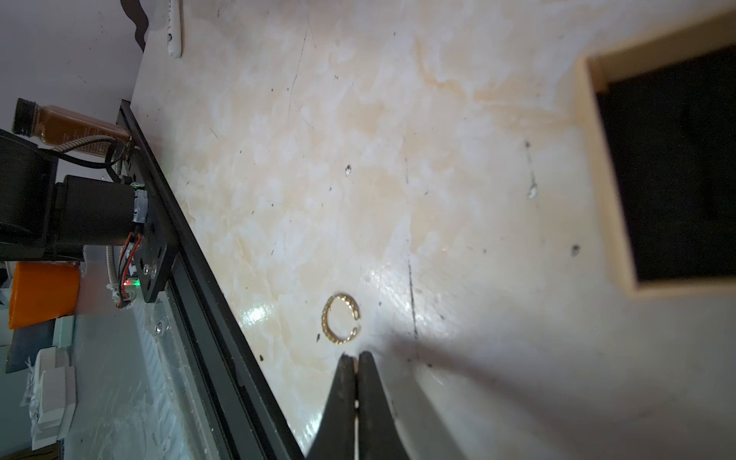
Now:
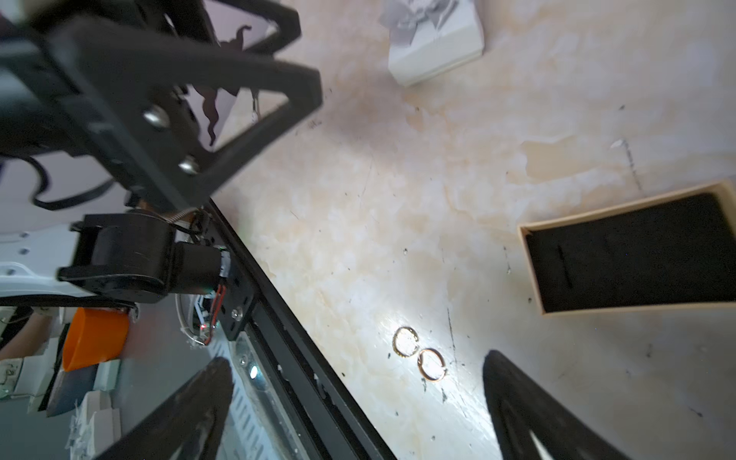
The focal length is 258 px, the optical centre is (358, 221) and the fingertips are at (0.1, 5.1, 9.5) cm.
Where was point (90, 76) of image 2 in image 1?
out of view
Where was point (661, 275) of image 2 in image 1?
out of view
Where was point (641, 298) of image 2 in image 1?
out of view
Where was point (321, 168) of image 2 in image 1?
[244, 58]
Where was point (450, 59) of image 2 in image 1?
out of view
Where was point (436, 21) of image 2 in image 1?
out of view
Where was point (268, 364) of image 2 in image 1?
[186, 334]
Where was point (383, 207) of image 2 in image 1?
[320, 100]
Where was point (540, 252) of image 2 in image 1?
[631, 132]
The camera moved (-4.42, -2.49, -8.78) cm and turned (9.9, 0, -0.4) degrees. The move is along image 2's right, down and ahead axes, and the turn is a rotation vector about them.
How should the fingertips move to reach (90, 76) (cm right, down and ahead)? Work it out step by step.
Same point in image 1: out of view, so can't triangulate
Estimated depth ≈ 7.8 cm
Right of the camera ≈ -8.2 cm
Down from the camera ≈ -4.1 cm
From the fingertips = (right, down, depth) - fingertips = (-8.2, -4.1, 7.8) - (0.1, 5.1, 9.5) = (-8.3, -9.2, -1.7) cm
Would the fingertips close on that exact spot? no
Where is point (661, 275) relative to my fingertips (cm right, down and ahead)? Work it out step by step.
Same point in image 1: out of view, so can't triangulate
Estimated depth ≈ 11.9 cm
Right of the camera ≈ 14.1 cm
Down from the camera ≈ 2.4 cm
From the fingertips = (right, down, depth) - fingertips = (14.1, 2.4, 11.9) - (0.1, 5.1, 9.5) = (14.0, -2.7, 2.4) cm
Would the fingertips close on that exact spot? no
